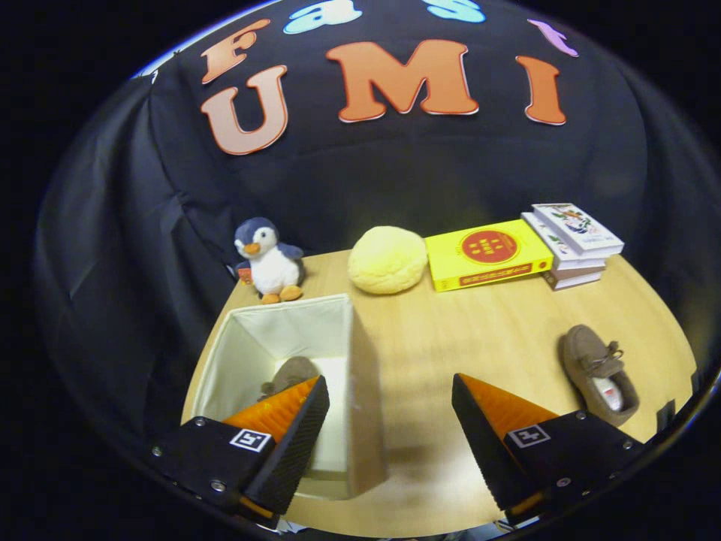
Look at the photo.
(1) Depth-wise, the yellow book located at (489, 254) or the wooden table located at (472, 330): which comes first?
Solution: the wooden table
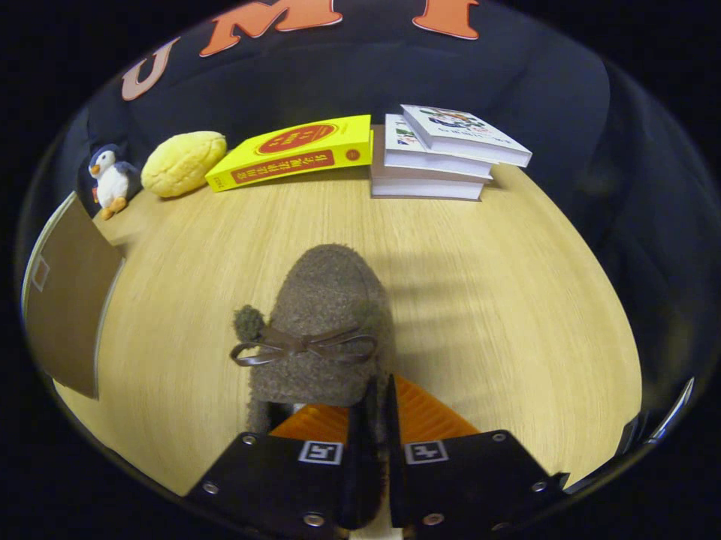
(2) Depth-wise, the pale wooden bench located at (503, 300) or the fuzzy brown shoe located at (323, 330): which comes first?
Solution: the fuzzy brown shoe
